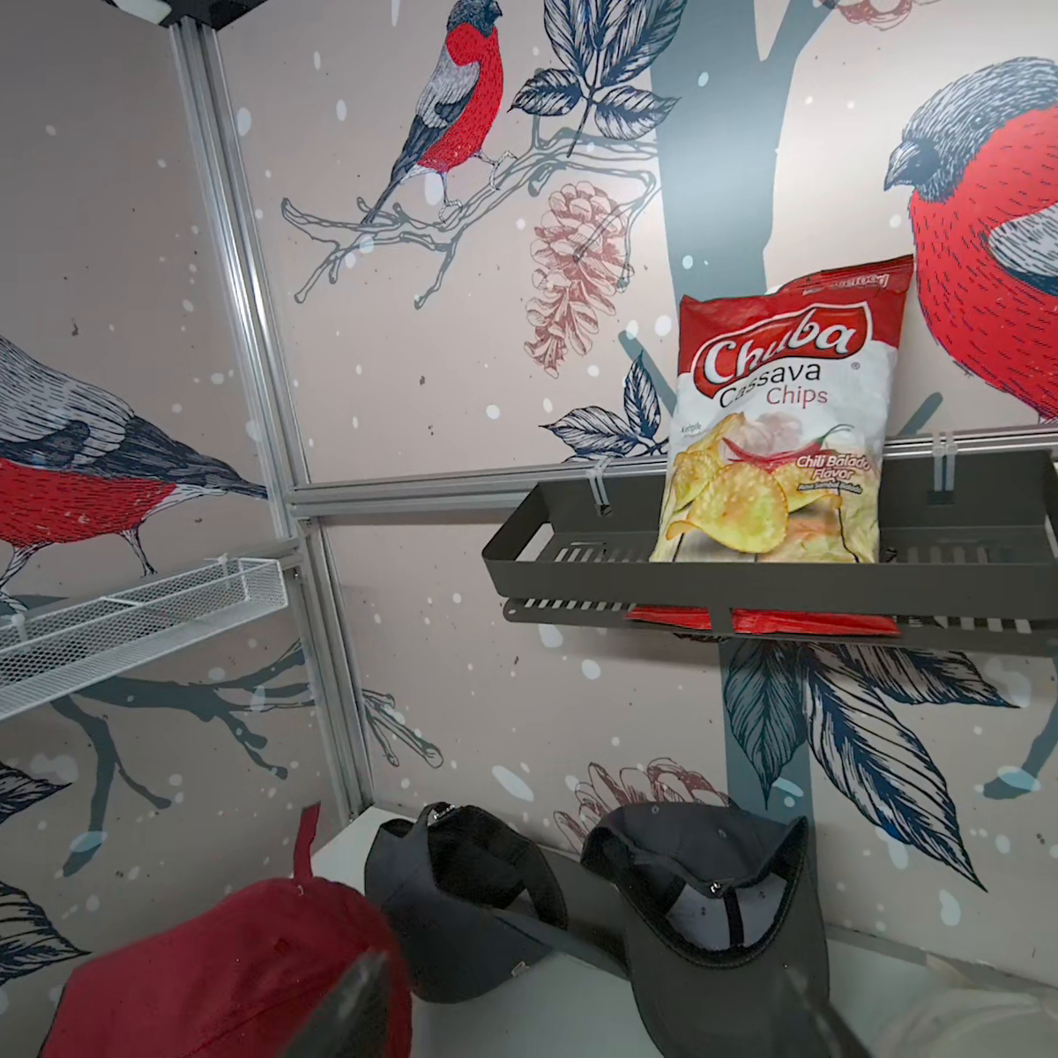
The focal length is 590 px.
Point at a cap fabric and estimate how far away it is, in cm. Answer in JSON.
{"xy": [714, 872], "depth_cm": 56.8}
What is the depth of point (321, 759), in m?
0.848
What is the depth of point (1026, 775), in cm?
50.8
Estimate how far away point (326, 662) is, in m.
0.824
